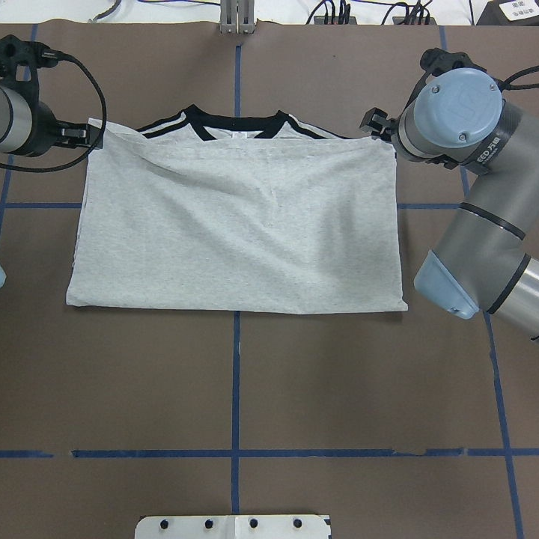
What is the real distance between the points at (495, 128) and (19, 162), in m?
0.772
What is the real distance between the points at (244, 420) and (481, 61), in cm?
81.4
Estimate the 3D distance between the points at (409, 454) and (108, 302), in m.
0.508
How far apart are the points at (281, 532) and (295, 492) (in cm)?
5.5
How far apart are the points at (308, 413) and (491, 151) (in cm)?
44.4
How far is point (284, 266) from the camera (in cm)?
83.9
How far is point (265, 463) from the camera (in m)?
0.756
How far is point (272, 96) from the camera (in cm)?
98.1
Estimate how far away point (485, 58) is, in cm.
101.8
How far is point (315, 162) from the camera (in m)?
0.917
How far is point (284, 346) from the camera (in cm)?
81.4
